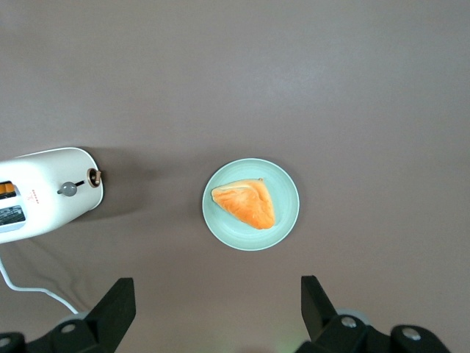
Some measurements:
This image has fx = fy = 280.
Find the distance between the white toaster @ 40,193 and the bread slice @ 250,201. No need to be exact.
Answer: 35 cm
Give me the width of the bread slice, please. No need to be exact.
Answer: 9 cm
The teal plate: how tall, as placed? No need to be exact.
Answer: 2 cm
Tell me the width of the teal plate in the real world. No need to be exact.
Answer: 20 cm
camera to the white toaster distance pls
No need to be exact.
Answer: 44 cm
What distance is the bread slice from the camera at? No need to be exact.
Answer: 56 cm
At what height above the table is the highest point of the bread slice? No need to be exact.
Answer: 5 cm
